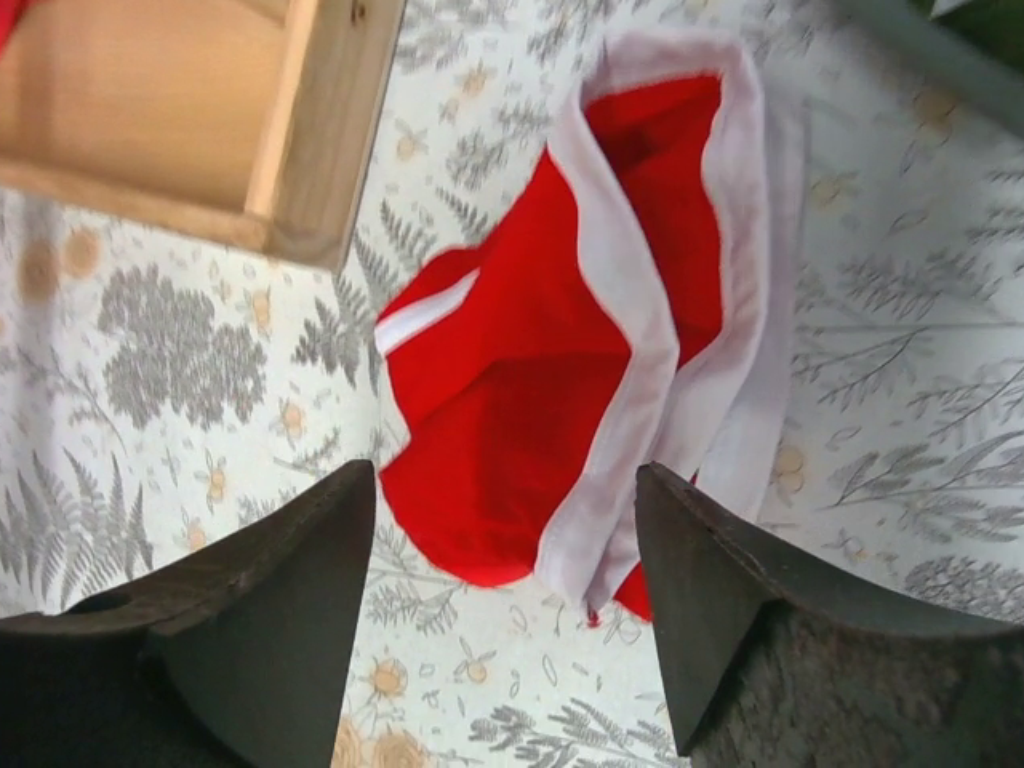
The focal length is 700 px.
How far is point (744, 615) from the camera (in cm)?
7.9
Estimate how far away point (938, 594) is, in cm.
23.4
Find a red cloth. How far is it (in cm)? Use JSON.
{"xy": [559, 335], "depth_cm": 20.1}
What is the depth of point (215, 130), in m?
0.353
